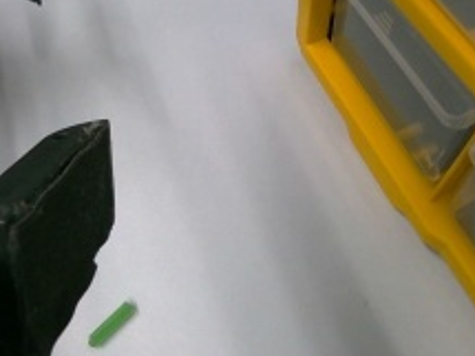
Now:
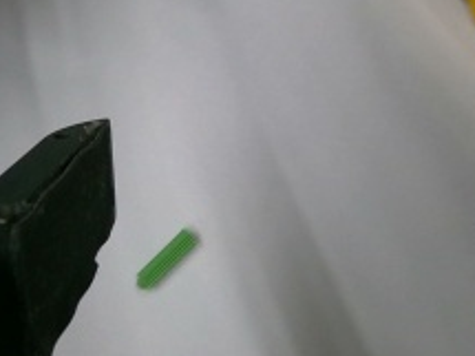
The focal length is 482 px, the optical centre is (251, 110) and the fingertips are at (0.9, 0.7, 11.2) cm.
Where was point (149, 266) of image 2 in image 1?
[98, 329]
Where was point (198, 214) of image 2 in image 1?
[138, 289]
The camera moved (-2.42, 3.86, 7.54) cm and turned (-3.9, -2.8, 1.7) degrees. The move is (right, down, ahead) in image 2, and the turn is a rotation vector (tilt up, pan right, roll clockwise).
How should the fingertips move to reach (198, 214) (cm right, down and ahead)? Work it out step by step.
Same point in image 1: (138, 289)
Lens distortion: small
Without the rotation = (138, 289) rotated by (3.9, 2.8, -1.7) degrees = (170, 254)
Shift in y = 254 − 214 = 40 px
Pixels from centre = 254 − 110 = 144 px
Depth = (focal length × move down − pixels from centre × move ahead) ÷ shift = (482 × 3.86 − 144 × 7.54) ÷ 40 = (1860.52 − 1085.76) ÷ 40 = 774.76 ÷ 40 = 19.4 cm
Right of the camera = (x − centre x) × depth ÷ focal length = (198 − 251) × 19.4 ÷ 482 = -2.1 cm
Down from the camera = (y − centre y) × depth ÷ focal length = (214 − 110) × 19.4 ÷ 482 = 4.2 cm
Offset = (right, down, depth) − fingertips = (-2.1, 4.2, 19.4) − (0.9, 0.7, 11.2) = (-3.0, 3.5, 8.2) cm
Between the fingers? no
